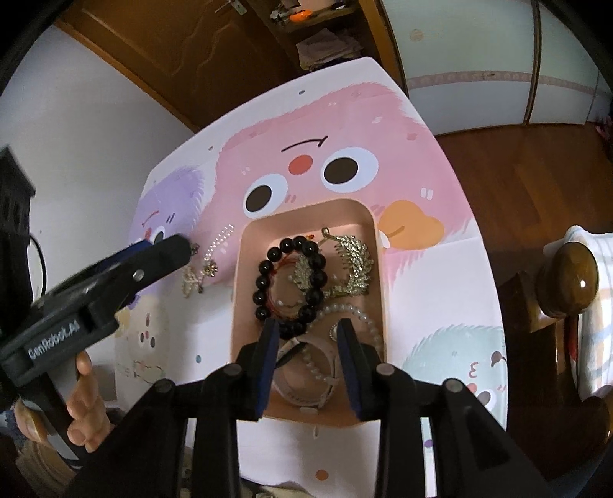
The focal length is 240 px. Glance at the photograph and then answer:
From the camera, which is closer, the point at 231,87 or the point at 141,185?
the point at 141,185

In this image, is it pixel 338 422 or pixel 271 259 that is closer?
pixel 338 422

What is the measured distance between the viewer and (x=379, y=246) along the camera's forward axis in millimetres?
160

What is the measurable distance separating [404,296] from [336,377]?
0.285 feet

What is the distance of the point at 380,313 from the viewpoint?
184 mm

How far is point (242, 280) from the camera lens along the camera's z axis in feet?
0.70

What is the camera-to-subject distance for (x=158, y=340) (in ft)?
1.01

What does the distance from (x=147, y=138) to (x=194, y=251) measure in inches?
49.69

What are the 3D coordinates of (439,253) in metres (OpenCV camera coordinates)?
(0.116, -0.009, 0.182)

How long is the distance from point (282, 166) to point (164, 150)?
1.32 metres

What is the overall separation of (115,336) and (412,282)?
0.59 m

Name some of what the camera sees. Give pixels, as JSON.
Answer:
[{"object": "pearl bracelet", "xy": [356, 318]}, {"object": "small round pendant", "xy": [334, 330]}]

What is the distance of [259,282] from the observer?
0.23 metres

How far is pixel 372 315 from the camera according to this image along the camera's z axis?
0.19 m

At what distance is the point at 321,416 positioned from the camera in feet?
0.49

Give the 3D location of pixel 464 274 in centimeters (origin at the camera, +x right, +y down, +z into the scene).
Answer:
(13.4, 0.9, 16.7)

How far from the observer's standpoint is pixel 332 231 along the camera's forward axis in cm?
23.2

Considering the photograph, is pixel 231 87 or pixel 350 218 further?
pixel 231 87
